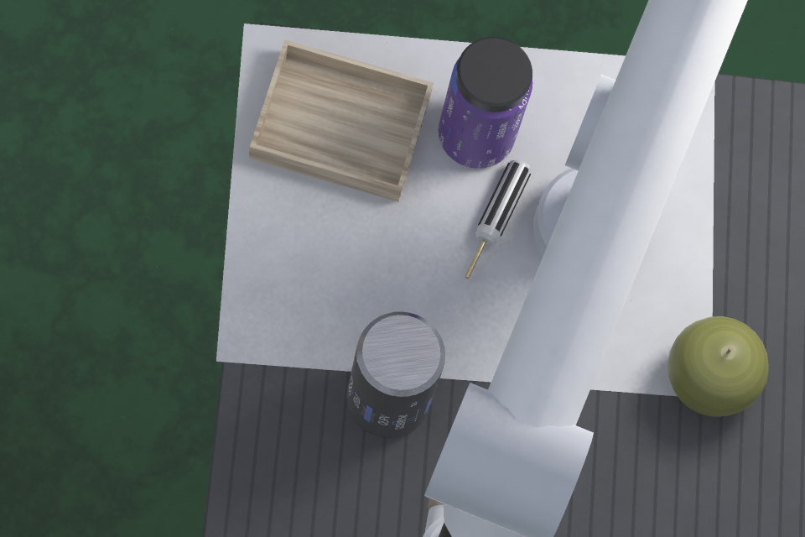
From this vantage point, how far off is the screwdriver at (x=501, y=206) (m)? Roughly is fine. 1.9
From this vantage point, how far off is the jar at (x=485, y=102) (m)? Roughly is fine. 1.8
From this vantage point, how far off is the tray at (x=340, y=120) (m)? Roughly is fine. 2.0
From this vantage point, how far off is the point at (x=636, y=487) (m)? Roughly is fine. 1.9
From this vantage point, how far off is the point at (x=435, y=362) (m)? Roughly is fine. 1.8
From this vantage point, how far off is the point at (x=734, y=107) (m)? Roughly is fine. 2.0
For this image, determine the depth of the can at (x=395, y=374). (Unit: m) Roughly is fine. 1.8
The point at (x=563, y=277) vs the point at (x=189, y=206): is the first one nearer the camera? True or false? True
